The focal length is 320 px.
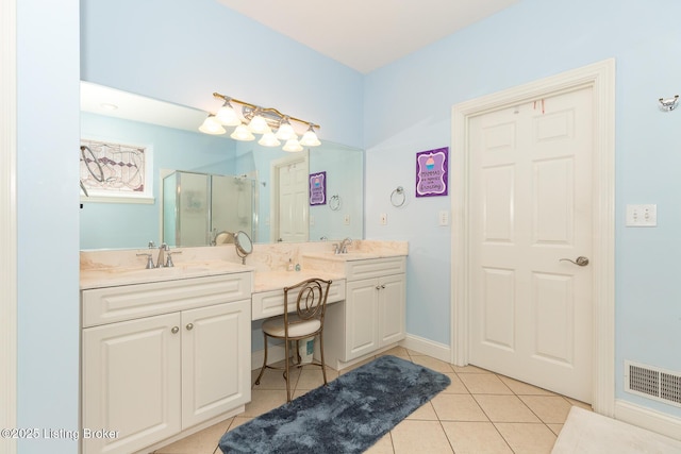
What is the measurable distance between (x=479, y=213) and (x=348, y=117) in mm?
1571

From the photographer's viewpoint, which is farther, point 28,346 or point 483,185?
point 483,185

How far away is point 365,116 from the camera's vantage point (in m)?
3.30

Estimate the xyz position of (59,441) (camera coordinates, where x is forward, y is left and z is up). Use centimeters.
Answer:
(124, 111, -85)

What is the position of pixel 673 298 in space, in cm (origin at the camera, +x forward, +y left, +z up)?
(168, -177, -38)

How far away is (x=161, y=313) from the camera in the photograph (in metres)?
1.54

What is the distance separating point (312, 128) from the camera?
276 centimetres

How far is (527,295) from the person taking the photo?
2301 millimetres

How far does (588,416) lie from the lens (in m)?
1.85

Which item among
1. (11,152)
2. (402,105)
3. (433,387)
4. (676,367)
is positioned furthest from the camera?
(402,105)

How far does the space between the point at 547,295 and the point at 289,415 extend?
189 cm

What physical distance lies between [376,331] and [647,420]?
1677mm

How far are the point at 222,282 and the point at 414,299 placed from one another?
1.78 m

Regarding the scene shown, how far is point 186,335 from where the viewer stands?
5.33 ft

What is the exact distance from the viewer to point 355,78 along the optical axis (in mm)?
3238

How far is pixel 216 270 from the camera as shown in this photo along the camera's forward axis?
176cm

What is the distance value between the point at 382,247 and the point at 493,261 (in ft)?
3.31

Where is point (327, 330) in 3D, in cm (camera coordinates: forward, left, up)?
(257, 11, -84)

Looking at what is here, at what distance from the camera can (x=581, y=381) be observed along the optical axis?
6.72 feet

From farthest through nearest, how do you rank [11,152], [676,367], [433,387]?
1. [433,387]
2. [676,367]
3. [11,152]

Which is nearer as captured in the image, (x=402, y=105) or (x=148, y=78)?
(x=148, y=78)

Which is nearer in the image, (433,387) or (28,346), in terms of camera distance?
(28,346)

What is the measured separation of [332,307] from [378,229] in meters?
1.00
